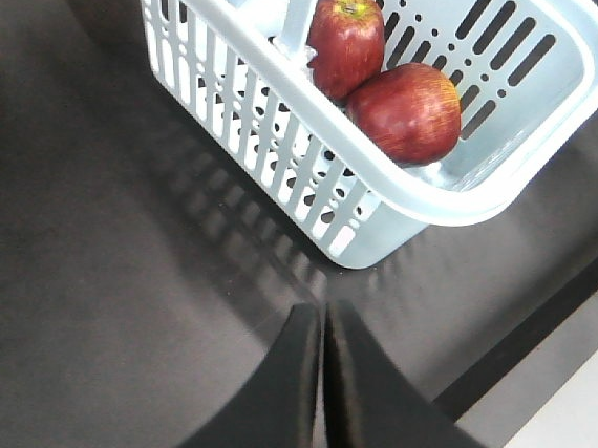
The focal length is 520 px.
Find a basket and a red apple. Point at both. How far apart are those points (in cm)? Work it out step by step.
Basket: at (530, 54), depth ≈ 34.8 cm
Red apple: at (406, 108), depth ≈ 34.1 cm
Difference in the image plane ≈ 9.2 cm
Depth difference = 34.8 − 34.1 = 0.7 cm
Total distance = √(difference in the image plane² + depth difference²) = √(9.2² + 0.7²) = 9.2 cm
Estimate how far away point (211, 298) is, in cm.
32.3
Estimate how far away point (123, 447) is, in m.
0.272
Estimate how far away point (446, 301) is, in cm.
36.6
